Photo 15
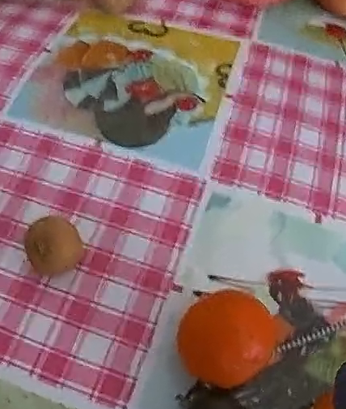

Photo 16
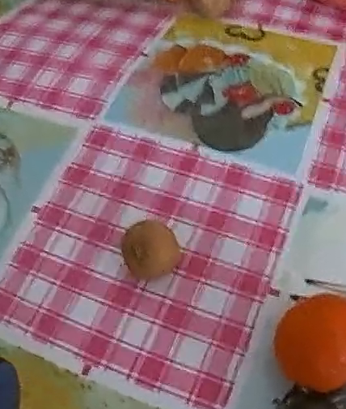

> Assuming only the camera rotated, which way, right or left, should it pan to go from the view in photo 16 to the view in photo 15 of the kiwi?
right
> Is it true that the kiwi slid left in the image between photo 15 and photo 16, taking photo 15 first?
no
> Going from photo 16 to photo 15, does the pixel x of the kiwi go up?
no
